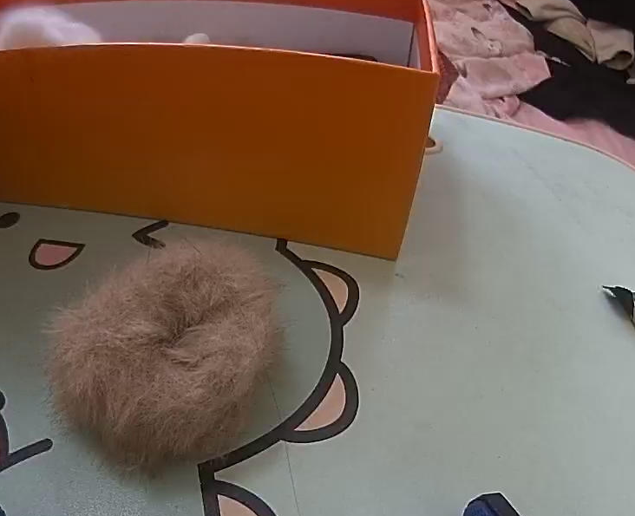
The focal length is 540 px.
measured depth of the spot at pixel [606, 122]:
79 cm
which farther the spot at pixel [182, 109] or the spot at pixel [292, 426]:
the spot at pixel [182, 109]
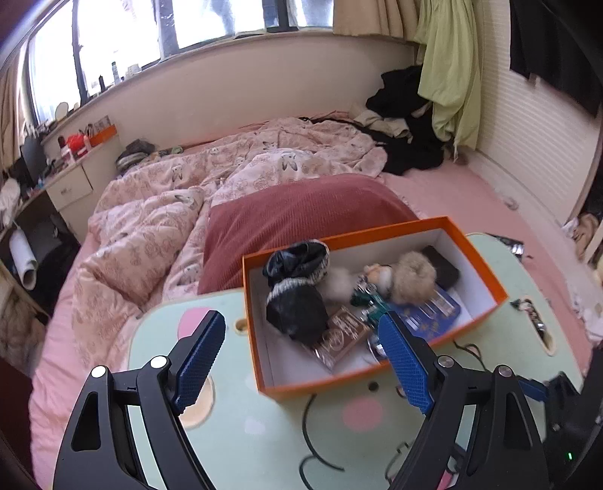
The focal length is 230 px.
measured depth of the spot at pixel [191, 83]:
89 cm
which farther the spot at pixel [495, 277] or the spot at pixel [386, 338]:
the spot at pixel [495, 277]
